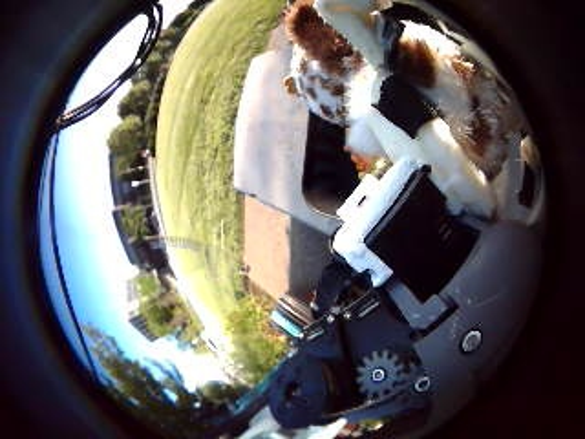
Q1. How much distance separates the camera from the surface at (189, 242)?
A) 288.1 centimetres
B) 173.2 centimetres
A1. B) 173.2 centimetres

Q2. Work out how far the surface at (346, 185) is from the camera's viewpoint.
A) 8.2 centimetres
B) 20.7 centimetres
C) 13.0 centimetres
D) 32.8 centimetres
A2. D) 32.8 centimetres

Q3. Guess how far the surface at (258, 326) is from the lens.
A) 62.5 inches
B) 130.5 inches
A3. A) 62.5 inches

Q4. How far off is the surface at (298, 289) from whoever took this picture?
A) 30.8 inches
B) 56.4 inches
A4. B) 56.4 inches

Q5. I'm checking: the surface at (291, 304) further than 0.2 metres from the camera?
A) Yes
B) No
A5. A) Yes

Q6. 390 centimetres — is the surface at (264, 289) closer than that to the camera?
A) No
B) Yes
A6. B) Yes

